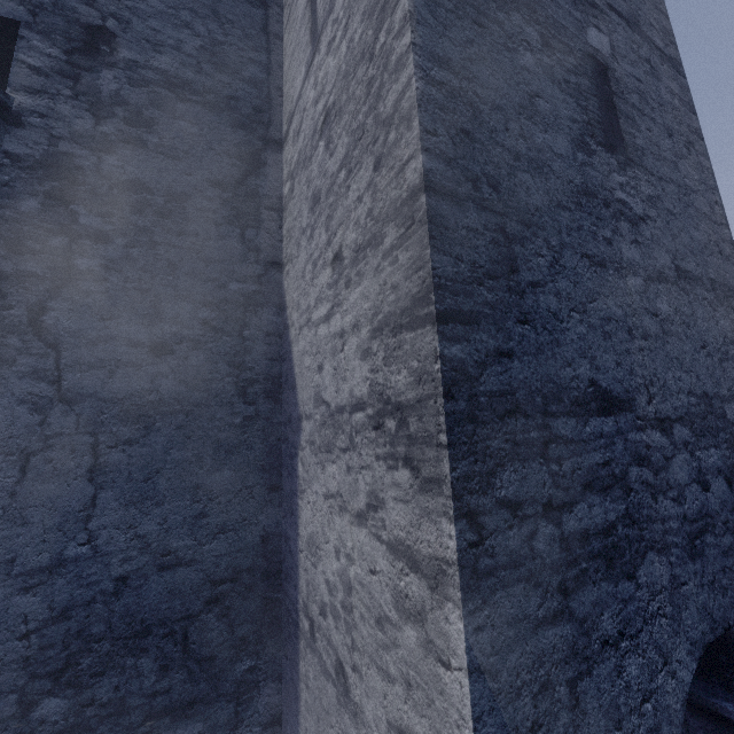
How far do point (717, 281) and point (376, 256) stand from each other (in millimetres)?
2860

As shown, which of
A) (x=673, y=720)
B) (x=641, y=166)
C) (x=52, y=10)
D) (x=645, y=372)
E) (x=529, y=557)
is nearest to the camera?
(x=529, y=557)

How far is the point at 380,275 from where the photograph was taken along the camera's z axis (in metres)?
1.95

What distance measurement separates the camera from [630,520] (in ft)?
5.87

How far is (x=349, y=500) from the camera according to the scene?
84.1 inches

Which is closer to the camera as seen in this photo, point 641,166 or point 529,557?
point 529,557

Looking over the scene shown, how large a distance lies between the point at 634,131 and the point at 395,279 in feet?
8.28

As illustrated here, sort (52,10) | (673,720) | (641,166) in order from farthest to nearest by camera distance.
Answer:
(52,10), (641,166), (673,720)

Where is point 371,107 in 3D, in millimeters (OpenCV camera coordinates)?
(24, -1537, 2172)

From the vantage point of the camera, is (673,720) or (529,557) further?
(673,720)

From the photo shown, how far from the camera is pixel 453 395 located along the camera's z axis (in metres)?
1.45

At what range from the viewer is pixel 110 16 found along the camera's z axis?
3.71m

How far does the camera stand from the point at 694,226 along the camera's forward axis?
9.59ft

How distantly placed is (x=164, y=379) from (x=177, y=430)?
0.47 metres

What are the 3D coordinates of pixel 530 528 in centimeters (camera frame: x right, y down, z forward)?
(66, 65, 149)

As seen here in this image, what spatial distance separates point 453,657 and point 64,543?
2938 mm

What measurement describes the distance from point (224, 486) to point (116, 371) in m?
1.35

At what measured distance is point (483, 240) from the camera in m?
1.73

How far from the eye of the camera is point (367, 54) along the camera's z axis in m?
2.26

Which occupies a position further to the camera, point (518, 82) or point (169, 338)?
point (169, 338)

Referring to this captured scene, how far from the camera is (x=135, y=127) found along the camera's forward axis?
11.8 feet

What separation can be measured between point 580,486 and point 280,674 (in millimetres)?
3074

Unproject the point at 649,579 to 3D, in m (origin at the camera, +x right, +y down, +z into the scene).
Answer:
(1.36, 1.02, 1.76)
